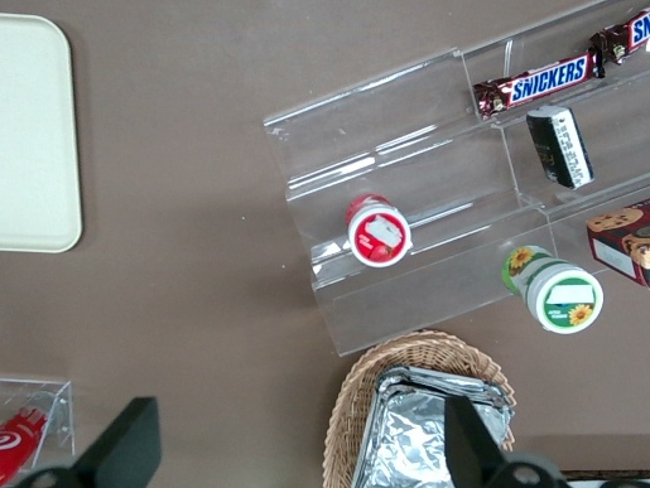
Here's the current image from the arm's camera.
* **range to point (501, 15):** 20.9 inches
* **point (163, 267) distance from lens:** 24.0 inches
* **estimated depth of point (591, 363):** 25.3 inches
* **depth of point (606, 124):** 21.9 inches
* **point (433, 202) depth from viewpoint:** 23.1 inches
